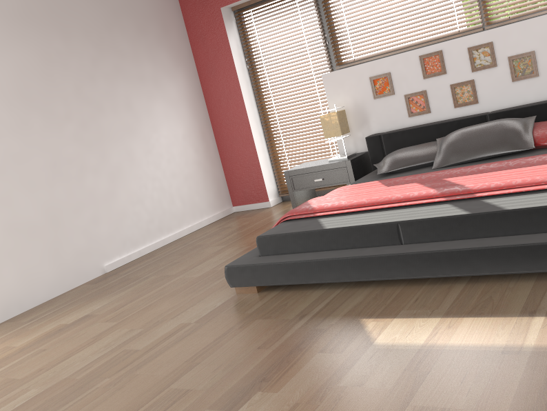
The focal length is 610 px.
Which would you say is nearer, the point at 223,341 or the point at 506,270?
the point at 506,270

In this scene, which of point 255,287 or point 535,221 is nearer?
point 535,221

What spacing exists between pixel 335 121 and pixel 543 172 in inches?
96.3

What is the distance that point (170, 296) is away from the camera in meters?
4.00

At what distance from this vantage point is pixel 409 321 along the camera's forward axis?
264 cm

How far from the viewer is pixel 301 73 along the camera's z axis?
6.12 meters

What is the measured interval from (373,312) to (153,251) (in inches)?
129

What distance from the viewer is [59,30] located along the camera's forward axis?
516cm

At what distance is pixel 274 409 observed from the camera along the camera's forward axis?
2183 millimetres

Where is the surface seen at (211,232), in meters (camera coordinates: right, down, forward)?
(-0.60, 0.26, 5.94)

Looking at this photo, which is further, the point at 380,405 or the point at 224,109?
the point at 224,109

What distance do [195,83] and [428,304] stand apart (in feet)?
14.5

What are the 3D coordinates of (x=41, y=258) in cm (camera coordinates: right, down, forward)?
(-180, 41, 478)

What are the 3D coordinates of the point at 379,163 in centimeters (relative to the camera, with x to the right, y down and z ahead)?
(86, -34, 494)

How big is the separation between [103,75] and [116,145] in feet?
2.06

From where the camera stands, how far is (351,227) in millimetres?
3303

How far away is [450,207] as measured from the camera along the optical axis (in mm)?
3165

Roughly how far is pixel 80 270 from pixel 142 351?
2.16 meters

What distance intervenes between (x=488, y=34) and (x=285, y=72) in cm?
210

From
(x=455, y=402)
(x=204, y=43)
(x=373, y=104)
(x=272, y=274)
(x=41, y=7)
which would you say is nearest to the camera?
(x=455, y=402)

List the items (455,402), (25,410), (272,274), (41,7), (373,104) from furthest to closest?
(373,104)
(41,7)
(272,274)
(25,410)
(455,402)

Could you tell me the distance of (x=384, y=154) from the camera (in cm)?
537

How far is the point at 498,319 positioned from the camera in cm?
243
